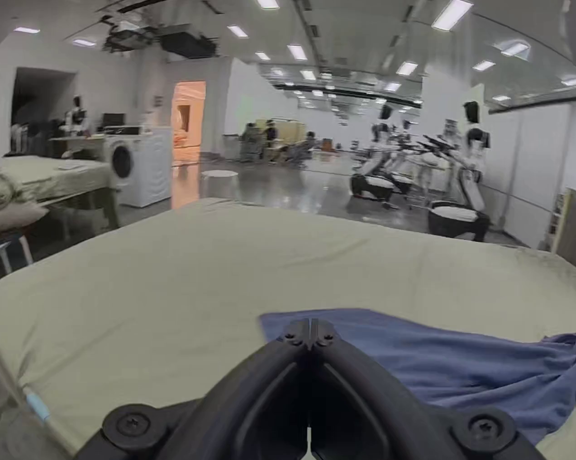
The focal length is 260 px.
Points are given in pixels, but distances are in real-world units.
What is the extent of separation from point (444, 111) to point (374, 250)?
6.084 meters

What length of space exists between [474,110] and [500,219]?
1.781 meters

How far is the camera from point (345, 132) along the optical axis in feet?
24.777

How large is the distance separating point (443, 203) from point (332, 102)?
6424 mm

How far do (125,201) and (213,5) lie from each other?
7.672 m

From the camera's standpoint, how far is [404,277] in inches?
25.89

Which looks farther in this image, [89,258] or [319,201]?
[319,201]

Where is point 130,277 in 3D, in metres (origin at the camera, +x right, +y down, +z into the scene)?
(-0.368, 0.115, 0.531)

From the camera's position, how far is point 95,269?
0.525m

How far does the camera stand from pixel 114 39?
4592 mm

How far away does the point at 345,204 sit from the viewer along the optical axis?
373.2 cm

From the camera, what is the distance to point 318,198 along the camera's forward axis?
3957 millimetres

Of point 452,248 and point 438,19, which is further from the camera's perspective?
point 438,19

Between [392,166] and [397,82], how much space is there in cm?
445.6

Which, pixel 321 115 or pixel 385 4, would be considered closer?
pixel 385 4

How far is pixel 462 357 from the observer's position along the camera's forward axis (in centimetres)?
35.6

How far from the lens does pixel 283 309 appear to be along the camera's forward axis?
498 millimetres

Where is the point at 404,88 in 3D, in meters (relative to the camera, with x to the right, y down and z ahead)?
(3.867, -4.753, 7.136)

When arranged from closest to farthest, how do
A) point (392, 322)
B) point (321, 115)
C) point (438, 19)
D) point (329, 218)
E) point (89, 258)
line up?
1. point (392, 322)
2. point (89, 258)
3. point (329, 218)
4. point (438, 19)
5. point (321, 115)

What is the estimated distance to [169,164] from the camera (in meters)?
2.705

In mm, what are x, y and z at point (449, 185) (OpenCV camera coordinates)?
(3274, -868, 4465)

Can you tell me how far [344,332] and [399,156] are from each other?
5.182 metres

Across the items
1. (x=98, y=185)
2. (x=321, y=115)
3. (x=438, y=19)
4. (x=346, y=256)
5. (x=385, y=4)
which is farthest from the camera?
(x=321, y=115)
